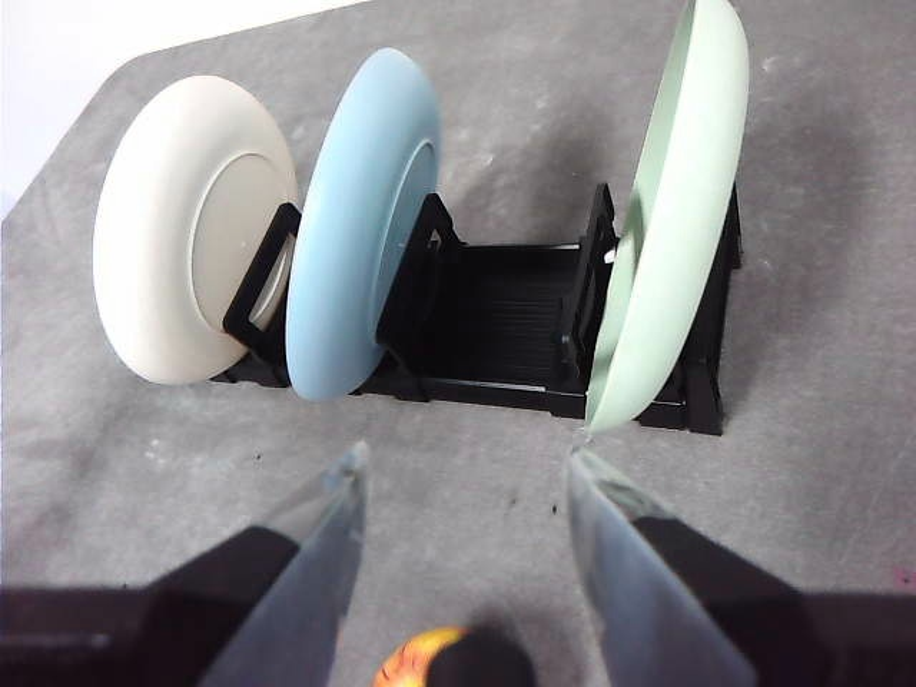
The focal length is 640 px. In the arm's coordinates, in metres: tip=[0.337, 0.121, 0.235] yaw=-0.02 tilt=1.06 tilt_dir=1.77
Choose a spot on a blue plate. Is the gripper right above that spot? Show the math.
Blue plate: pixel (377, 168)
Going straight down, the gripper lands at: (630, 670)
Gap right in the image ≈ -0.061 m
Gap up in the image ≈ 0.176 m
Image right, in the arm's axes = (cos(yaw), sin(yaw)) = (cos(-0.02), sin(-0.02)) = (1.000, -0.020)
Image up, in the arm's axes = (-sin(yaw), cos(yaw)) = (0.020, 1.000)
Move = gap right · image right + gap up · image up = -0.061 · (1.000, -0.020) + 0.176 · (0.020, 1.000) = (-0.057, 0.177) m
Target = tip + move = (0.337, 0.121) + (-0.057, 0.177) = (0.280, 0.298) m
Length of the move = √((-0.057)² + 0.177²) = 0.186 m
Lined up (within 0.02 m)? 0.186 ≥ 0.02, so no
